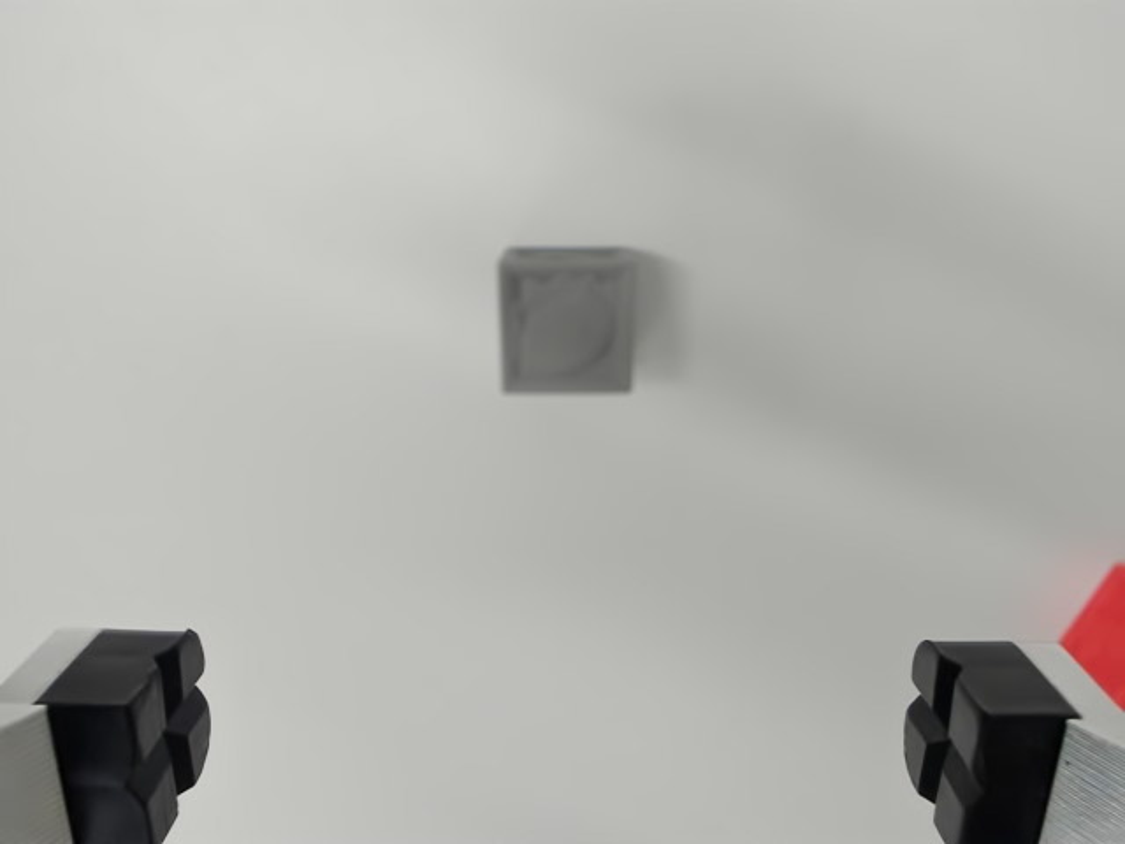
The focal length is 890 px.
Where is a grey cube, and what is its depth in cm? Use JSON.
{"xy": [565, 298], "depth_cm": 35.5}
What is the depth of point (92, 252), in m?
0.405
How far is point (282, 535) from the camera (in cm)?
44.1
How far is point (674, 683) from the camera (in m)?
0.462
